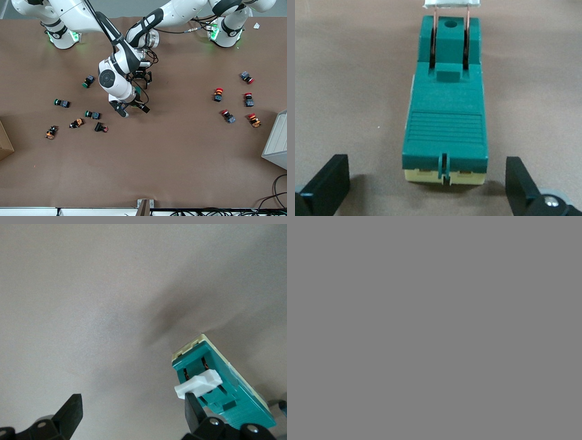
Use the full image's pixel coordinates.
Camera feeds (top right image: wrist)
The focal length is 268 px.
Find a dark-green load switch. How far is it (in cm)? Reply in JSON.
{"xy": [446, 109], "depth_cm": 14.6}
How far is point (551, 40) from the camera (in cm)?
25.4
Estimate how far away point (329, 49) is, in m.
0.235
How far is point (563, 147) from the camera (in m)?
0.168
